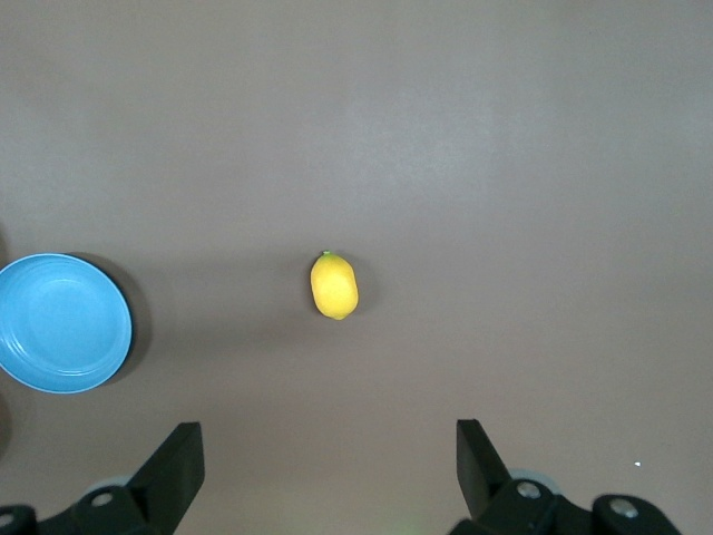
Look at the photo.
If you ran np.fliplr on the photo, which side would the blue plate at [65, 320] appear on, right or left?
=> Right
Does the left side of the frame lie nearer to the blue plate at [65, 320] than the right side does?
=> Yes
